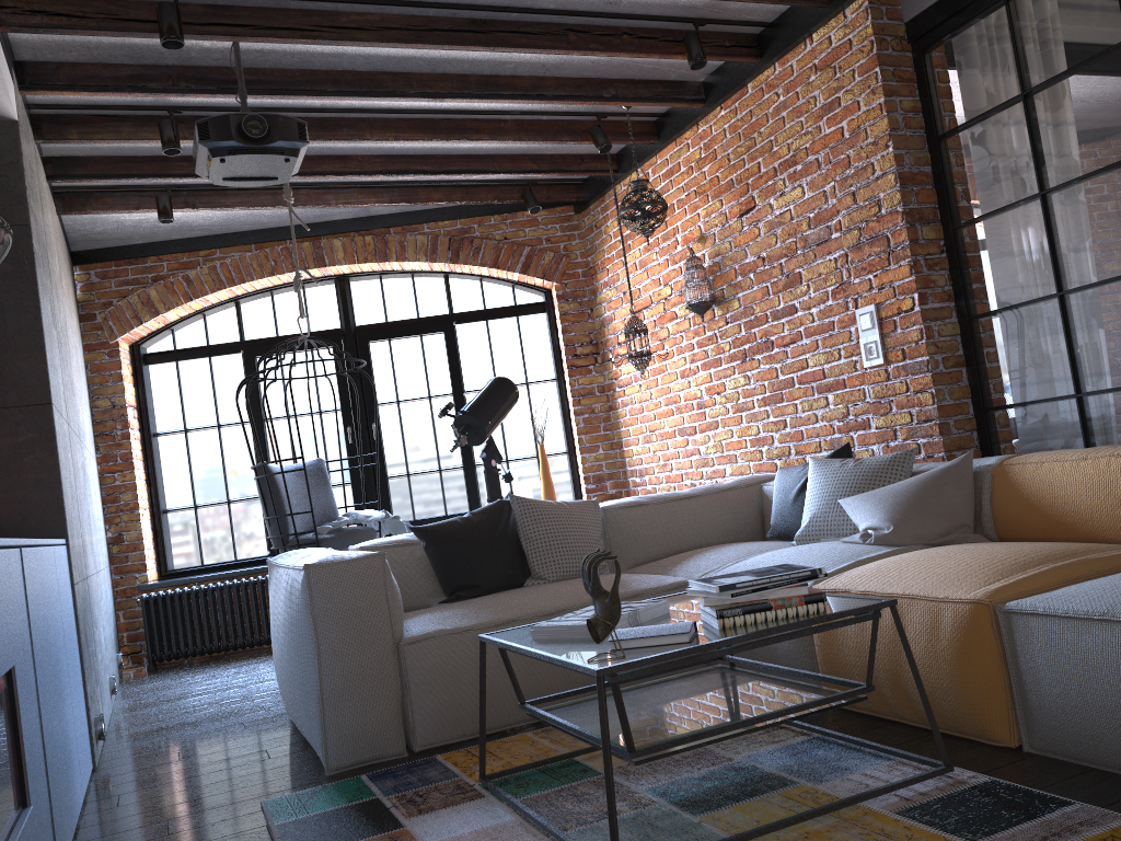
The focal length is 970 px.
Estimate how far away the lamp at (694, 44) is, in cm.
433.4
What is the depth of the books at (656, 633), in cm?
213.3
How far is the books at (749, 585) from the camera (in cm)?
226.8
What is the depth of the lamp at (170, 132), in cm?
442.5
